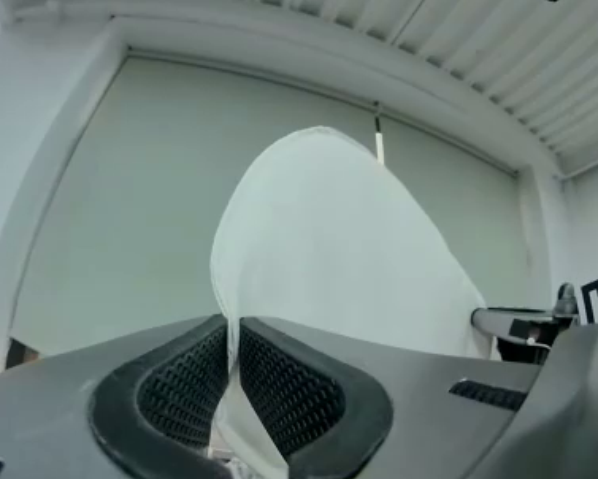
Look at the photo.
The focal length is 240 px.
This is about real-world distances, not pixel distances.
If I drew a straight line from pixel x=102, y=332 to pixel x=243, y=145, how long would it be?
Answer: ~111.1 cm
Estimate how far from the lens pixel x=243, y=145 is.
Answer: ~114.3 cm
Can you estimate how far pixel x=80, y=344 is from pixel x=143, y=129?
Answer: ~109.1 cm
How far do you reckon pixel x=137, y=314 is from pixel x=248, y=16?
Answer: ~165.7 cm
Checking: how far is pixel x=248, y=16 from my camera right now?
Answer: ~99.3 cm
How far off is pixel x=137, y=314 from whoever took this picture?
Answer: ~84.0 cm
What's the distance from my viewpoint to pixel x=143, y=129?
Answer: ~96.4 cm
What's the camera's distance to pixel x=102, y=332?
Answer: ~77.0 cm
